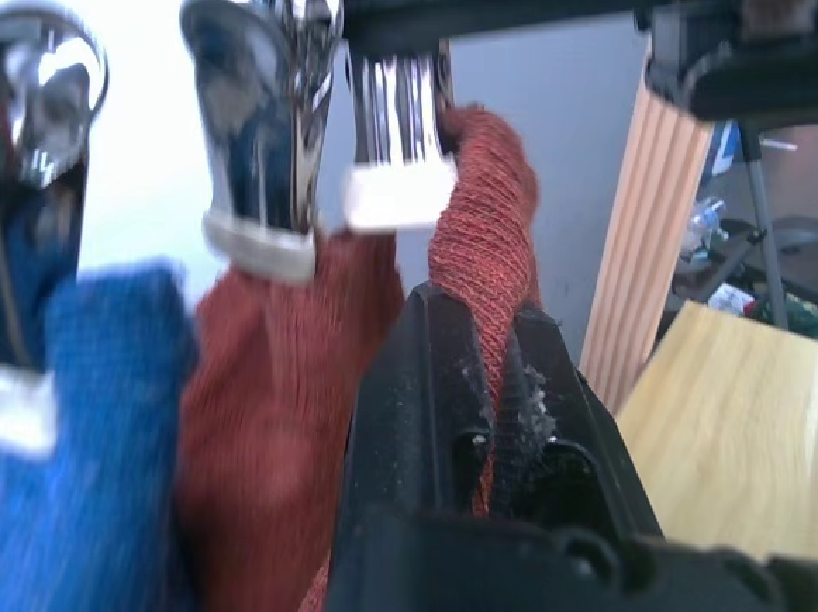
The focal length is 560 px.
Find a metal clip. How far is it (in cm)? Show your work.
Location: (396, 148)
Endpoints: (399, 230), (402, 57)
Size in the image = √((402 - 399)² + (230 - 57)²) = 173 px
Physical size ≈ 3.3 cm
Depth = focal length · physical size / size in the image = 560 · 3.3 / 173 = 10.7 cm
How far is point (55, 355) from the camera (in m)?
0.079
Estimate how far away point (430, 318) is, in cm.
7.4
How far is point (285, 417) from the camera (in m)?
0.109
